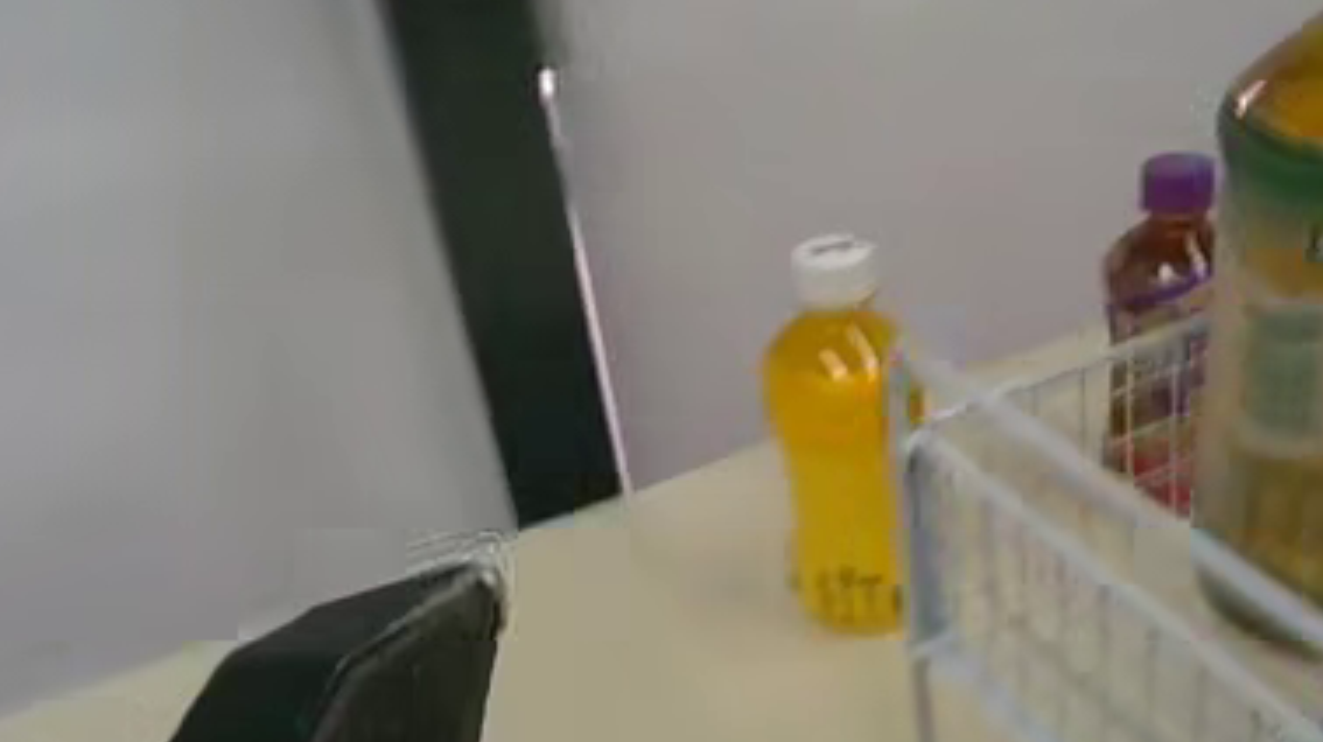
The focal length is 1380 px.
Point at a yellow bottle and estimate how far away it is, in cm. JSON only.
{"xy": [834, 348], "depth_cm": 50.8}
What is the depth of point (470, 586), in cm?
9.6
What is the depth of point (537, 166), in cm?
70.4
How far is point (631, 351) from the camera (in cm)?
78.2
